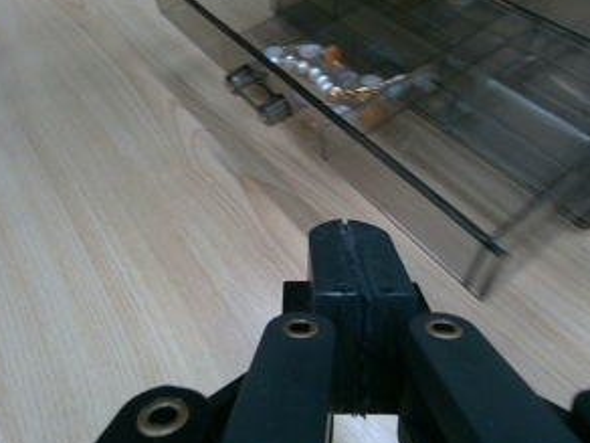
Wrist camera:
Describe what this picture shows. A closed black gripper points over a light wood-grain surface toward a smoky transparent box with dividers, which has some beaded, jewelry-like items inside.
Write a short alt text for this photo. Closed gripper near a smoky transparent box
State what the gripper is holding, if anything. Nothing; its jaws are closed
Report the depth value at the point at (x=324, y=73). 8 in
